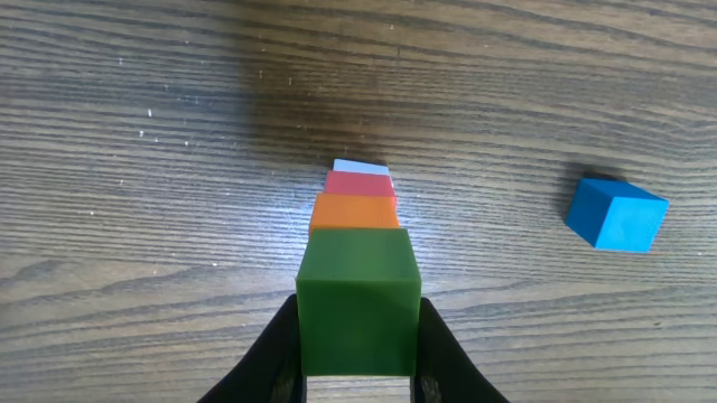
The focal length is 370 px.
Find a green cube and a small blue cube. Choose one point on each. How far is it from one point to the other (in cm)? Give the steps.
Green cube: pixel (360, 278), depth ~ 7.8 cm
Small blue cube: pixel (616, 214), depth ~ 16.1 cm
Gap in the image plane ~ 11.4 cm
Depth gap = 16.1 - 7.8 = 8.3 cm
Total distance = sqrt(gap in the image plane**2 + depth gap**2) = sqrt(11.4**2 + 8.3**2) = 14.1 cm
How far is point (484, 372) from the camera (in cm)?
22.8
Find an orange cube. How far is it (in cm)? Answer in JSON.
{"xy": [342, 211], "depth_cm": 11.0}
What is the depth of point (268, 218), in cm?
18.7
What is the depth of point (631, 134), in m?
0.174
